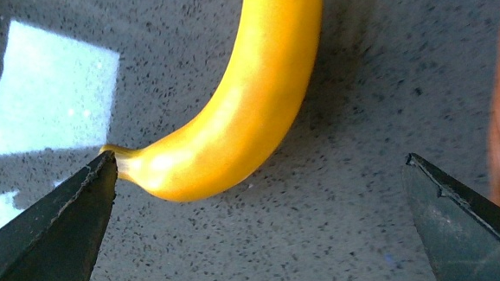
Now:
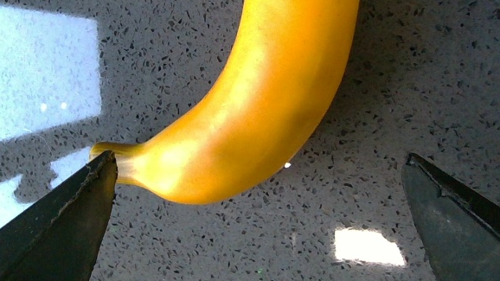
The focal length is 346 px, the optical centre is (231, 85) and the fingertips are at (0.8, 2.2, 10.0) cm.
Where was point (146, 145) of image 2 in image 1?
[144, 150]
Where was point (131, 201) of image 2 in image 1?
[122, 199]
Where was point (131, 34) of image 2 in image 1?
[149, 66]
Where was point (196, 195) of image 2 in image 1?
[179, 193]
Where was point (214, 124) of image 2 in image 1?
[200, 133]
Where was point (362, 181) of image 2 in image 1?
[306, 207]
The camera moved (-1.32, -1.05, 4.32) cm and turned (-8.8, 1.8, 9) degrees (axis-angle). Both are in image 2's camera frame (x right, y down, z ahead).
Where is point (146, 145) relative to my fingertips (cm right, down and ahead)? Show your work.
Same point in image 1: (144, 150)
Lens distortion: small
Corrected for the turn = (144, 150) rotated by (8.8, -1.8, -9) degrees = (141, 110)
Shift in y = 110 - 145 = -35 px
Pixels from centre = 110 - 85 = 25 px
Depth = (focal length * move down - pixels from centre * move ahead) / shift = (346 * (-1.05) - 25 * 4.32) / (-35) = (-363.3 - 108) / (-35) = -471.3 / (-35) = 13.5 cm
Right of the camera = (x - centre x) * depth / focal length = (146 - 231) * 13.5 / 346 = -3.3 cm
Down from the camera = (y - centre y) * depth / focal length = (145 - 85) * 13.5 / 346 = 2.3 cm
From the fingertips = (right, down, depth) - fingertips = (-3.3, 2.3, 13.5) - (0.8, 2.2, 10.0) = (-4.1, 0.1, 3.5) cm
Would the fingertips close on that exact spot? no
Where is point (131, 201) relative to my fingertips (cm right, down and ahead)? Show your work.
Same point in image 1: (122, 199)
Lens distortion: small
Corrected for the turn = (122, 199) rotated by (8.8, -1.8, -9) degrees = (129, 159)
Shift in y = 159 - 201 = -42 px
Pixels from centre = 159 - 85 = 74 px
Depth = (focal length * move down - pixels from centre * move ahead) / shift = (346 * (-1.05) - 74 * 4.32) / (-42) = (-363.3 - 319.68) / (-42) = -682.98 / (-42) = 16.3 cm
Right of the camera = (x - centre x) * depth / focal length = (131 - 231) * 16.3 / 346 = -4.7 cm
Down from the camera = (y - centre y) * depth / focal length = (201 - 85) * 16.3 / 346 = 5.5 cm
From the fingertips = (right, down, depth) - fingertips = (-4.7, 5.5, 16.3) - (0.8, 2.2, 10.0) = (-5.5, 3.3, 6.3) cm
Would the fingertips close on that exact spot? no
